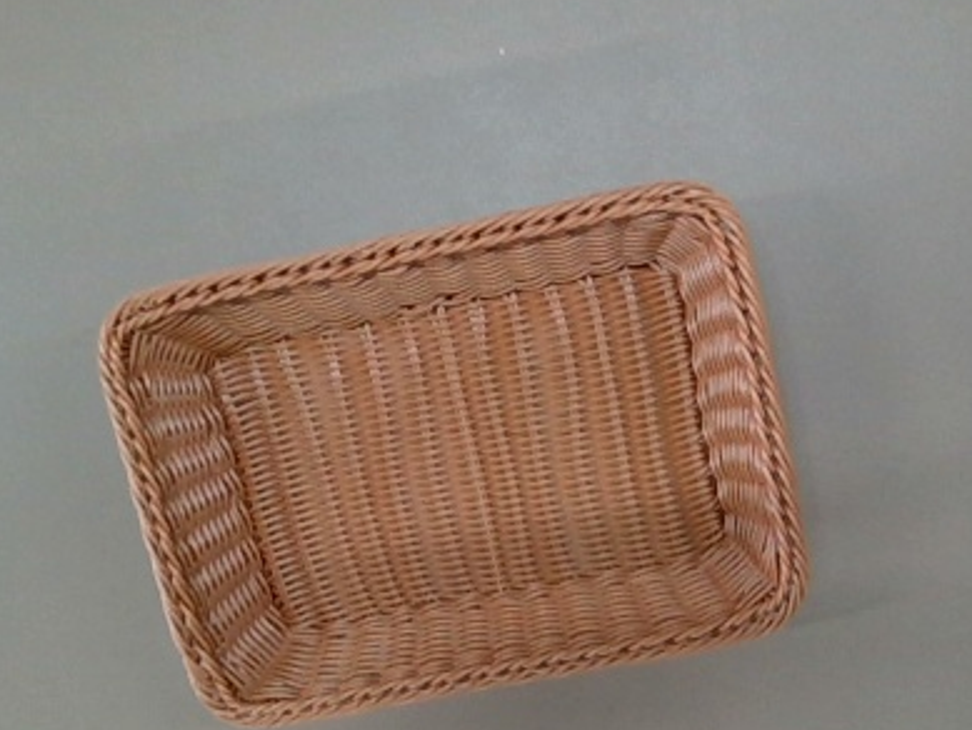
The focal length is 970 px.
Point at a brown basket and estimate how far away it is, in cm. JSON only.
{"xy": [448, 256], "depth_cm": 49.1}
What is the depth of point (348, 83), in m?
0.536
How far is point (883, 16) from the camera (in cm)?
52.7
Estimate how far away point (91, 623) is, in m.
0.583
